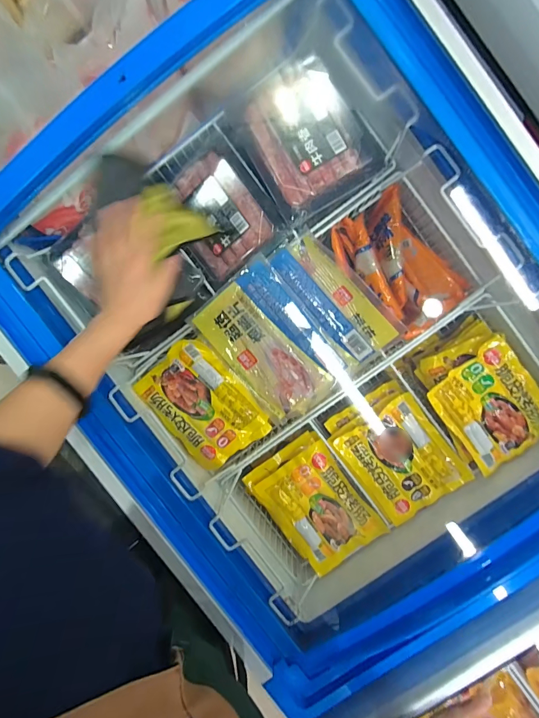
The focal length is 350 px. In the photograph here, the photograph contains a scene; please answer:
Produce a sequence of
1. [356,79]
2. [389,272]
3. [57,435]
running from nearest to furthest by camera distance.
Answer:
[57,435], [356,79], [389,272]

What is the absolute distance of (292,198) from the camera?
61.6 centimetres

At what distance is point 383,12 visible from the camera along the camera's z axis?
503 millimetres

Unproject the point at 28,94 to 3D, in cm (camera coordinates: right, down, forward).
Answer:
(-42.6, -46.8, 61.6)

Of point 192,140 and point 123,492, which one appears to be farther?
point 192,140

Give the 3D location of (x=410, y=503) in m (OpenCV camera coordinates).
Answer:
(0.273, 0.281, 0.677)

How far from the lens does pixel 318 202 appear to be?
24.15 inches

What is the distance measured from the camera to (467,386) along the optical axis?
2.075ft

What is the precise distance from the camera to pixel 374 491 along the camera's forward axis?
68.5cm

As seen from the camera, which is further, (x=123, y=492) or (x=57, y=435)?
(x=123, y=492)

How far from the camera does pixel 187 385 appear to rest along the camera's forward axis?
2.100ft

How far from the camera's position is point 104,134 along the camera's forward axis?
51.8cm

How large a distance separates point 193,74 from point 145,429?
1.877 feet

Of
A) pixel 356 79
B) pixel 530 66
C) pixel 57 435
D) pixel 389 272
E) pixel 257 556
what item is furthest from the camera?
pixel 389 272

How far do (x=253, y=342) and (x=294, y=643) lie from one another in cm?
51.0

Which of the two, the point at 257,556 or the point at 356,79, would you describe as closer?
the point at 356,79

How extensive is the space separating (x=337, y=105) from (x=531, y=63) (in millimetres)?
265

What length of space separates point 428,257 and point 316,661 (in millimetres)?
753

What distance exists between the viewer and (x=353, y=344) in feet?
2.111

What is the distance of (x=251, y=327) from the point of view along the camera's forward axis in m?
0.644

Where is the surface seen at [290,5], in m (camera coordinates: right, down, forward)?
(0.032, -0.543, 0.535)

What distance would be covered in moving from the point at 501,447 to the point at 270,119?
709 mm

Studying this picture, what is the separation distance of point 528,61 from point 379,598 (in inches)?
32.75
